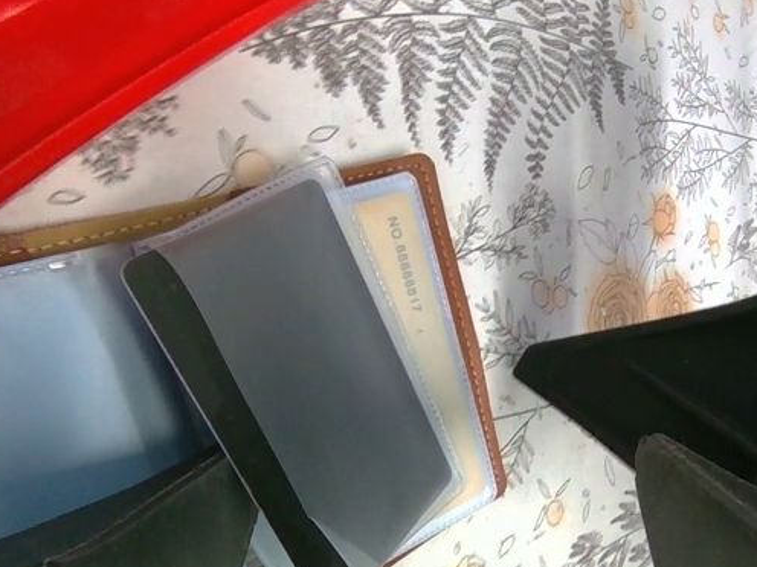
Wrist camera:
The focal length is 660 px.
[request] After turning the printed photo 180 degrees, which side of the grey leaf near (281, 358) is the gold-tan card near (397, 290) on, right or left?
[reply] Left
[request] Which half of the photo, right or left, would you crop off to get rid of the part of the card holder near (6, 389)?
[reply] Left
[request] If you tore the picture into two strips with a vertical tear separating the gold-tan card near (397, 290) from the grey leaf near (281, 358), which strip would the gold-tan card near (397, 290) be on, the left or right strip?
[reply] Right
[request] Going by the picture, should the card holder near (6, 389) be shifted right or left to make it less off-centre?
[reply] Right
